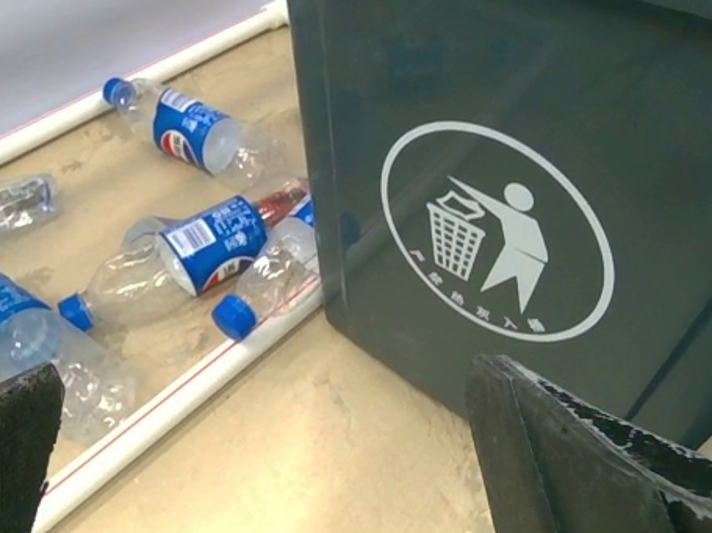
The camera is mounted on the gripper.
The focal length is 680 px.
distance from the surface at (71, 241) to the surface at (356, 385) is roughly 30.3 cm
Measured from the camera, the surface at (21, 199) sits behind the surface at (520, 60) by 33.5 cm.
The estimated depth of the surface at (71, 241) from the camera is 60.8 cm.
The surface at (356, 385) appears at a camera distance of 50.9 cm.
The z-distance from the camera to the surface at (692, 214) is 26.4 cm.
Straight-line distance, the surface at (692, 214) to the surface at (520, 60): 8.8 cm.
